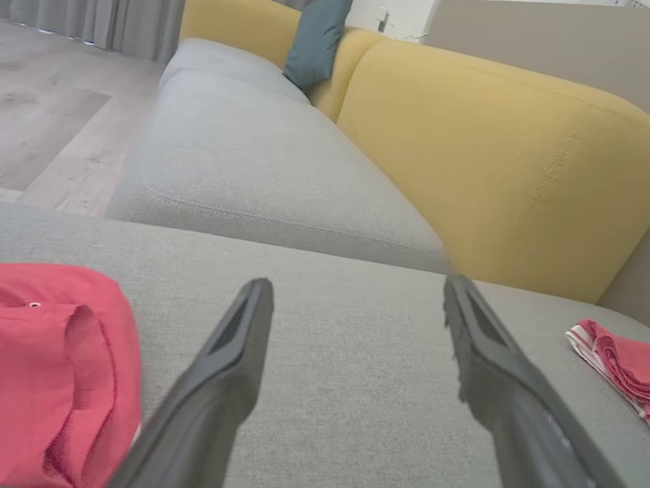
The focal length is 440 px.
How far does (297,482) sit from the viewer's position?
0.784ft

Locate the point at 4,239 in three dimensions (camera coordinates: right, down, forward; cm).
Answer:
(-25.9, -0.4, 36.7)

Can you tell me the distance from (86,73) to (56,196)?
163.9 centimetres

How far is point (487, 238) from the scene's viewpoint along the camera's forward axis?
2.543ft

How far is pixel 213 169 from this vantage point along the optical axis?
696mm

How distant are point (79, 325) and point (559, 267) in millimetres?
765

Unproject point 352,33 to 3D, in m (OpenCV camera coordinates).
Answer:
(0.119, -0.881, 1.840)

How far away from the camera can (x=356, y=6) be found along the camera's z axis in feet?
9.12

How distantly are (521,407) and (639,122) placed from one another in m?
0.83

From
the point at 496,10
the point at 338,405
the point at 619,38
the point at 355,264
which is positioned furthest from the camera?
the point at 496,10

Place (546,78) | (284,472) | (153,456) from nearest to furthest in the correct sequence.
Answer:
(153,456), (284,472), (546,78)

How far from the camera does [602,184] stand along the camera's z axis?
69.6cm

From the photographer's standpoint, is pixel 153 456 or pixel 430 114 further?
pixel 430 114

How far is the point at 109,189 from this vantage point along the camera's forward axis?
4.344 feet

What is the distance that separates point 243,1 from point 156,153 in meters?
2.31

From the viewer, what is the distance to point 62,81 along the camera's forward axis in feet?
7.18

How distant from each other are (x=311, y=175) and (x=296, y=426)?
0.57 m

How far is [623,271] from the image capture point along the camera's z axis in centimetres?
83.5

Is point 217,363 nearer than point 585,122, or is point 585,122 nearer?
point 217,363

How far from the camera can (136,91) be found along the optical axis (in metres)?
2.44

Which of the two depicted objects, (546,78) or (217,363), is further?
(546,78)

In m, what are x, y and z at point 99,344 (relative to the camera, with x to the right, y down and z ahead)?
(-0.123, 0.055, 0.247)

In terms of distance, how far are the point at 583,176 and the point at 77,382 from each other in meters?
0.73
